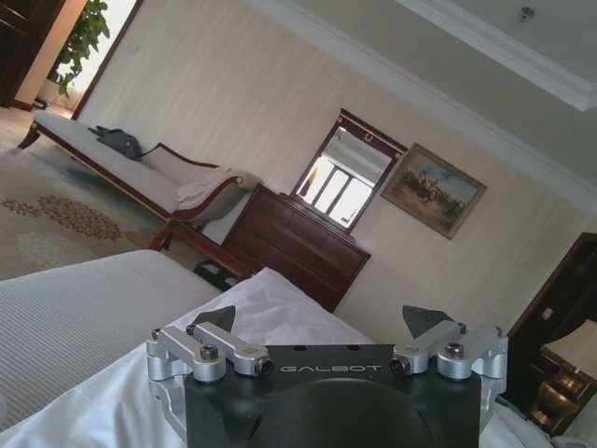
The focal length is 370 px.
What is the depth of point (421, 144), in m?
3.506
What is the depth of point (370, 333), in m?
3.624
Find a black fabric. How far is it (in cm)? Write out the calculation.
Pixel: (117, 139)
Edge pixels: (96, 127), (140, 152)
Size in the image = √((140 − 96)² + (152 − 127)²) = 51 px
True size ≈ 49.5 cm
Depth = focal length × true size ÷ size in the image = 370 × 49.5 ÷ 51 = 359.1 cm
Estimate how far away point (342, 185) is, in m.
3.577
